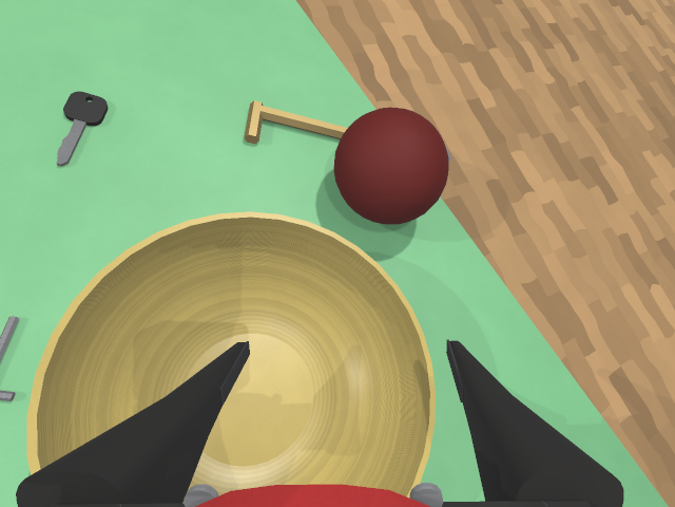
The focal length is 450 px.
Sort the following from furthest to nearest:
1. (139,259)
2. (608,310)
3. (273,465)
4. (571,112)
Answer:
(571,112)
(608,310)
(273,465)
(139,259)

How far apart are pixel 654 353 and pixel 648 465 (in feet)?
0.289

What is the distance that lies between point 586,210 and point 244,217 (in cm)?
30.9

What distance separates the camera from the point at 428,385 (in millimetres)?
221

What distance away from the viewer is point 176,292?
9.41 inches

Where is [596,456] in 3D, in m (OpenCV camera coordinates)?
(0.177, 0.139, 0.291)

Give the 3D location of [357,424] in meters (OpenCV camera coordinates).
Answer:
(0.011, 0.093, 0.244)

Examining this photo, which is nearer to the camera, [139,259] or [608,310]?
[139,259]

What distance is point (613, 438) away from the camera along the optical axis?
11.79 inches

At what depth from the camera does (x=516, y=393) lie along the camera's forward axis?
29.2cm

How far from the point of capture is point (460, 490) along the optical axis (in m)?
0.258

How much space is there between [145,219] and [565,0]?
0.526 meters

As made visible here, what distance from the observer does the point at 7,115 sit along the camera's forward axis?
0.891 feet

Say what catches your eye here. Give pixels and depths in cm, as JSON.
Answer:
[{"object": "ball", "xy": [391, 166], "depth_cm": 25.2}, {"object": "bowl", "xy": [301, 375], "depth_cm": 25.5}]

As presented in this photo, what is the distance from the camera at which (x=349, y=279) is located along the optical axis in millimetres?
252

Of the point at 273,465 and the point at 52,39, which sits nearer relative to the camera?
the point at 273,465

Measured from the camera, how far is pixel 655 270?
0.377 m

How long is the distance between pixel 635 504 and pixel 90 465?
345 millimetres
